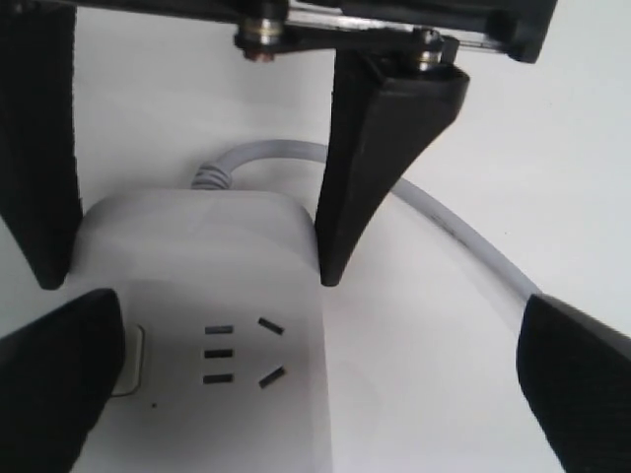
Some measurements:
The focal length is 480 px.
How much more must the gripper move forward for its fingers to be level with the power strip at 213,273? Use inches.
1.1 inches.

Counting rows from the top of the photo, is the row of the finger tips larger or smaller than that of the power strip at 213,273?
The row number is larger for the finger tips.

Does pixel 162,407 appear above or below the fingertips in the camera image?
Pixel 162,407 appears below the fingertips in the camera image.

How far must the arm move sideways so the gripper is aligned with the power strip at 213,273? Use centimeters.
Looks like 3.1 centimeters left.

